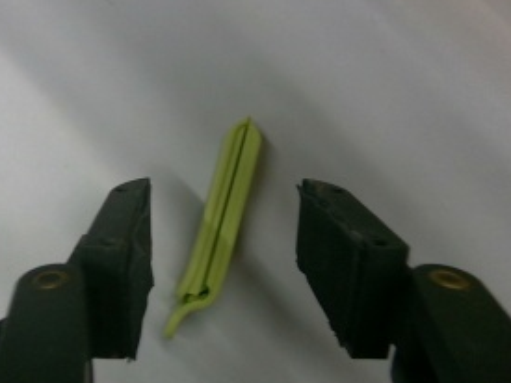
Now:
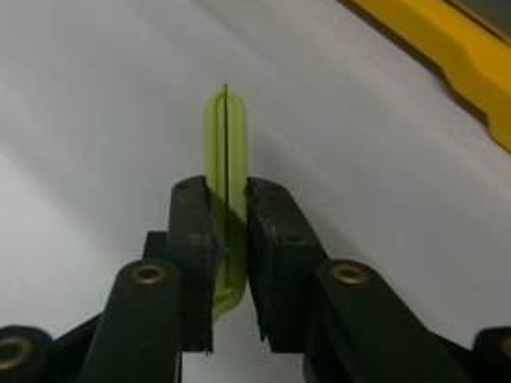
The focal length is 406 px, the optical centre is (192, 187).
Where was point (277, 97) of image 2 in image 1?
[384, 48]
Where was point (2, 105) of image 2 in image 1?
[45, 39]
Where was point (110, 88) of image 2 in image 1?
[180, 25]
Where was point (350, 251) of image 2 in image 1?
[462, 238]
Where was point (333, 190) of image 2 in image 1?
[446, 165]
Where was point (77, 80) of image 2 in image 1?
[138, 13]
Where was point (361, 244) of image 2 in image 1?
[475, 230]
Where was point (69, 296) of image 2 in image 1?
hidden
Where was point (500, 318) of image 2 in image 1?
out of view
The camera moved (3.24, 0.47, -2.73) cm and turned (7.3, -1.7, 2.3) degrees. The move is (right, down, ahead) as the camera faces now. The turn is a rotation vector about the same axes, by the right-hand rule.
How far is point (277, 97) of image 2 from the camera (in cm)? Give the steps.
Same point in image 1: (384, 48)
Lens distortion: small
Without the rotation = (384, 48) rotated by (-7.3, 1.7, -2.3) degrees = (387, 95)
Disparity in x = 387 - 277 = 110 px
Pixels from centre = 387 - 192 = 195 px
Depth = (focal length × move right - pixels from centre × move ahead) / disparity = (406 × 3.24 - 195 × (-2.73)) / 110 = (1315.44 - (-532.35)) / 110 = 1847.79 / 110 = 16.8 cm
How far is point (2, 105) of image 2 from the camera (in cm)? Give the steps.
Same point in image 1: (45, 39)
Lens distortion: small
Without the rotation = (45, 39) rotated by (-7.3, 1.7, -2.3) degrees = (59, 102)
Disparity in x = 59 - 2 = 57 px
Pixels from centre = 59 - 192 = -133 px
Depth = (focal length × move right - pixels from centre × move ahead) / disparity = (406 × 3.24 - (-133) × (-2.73)) / 57 = (1315.44 - 363.09) / 57 = 952.35 / 57 = 16.7 cm
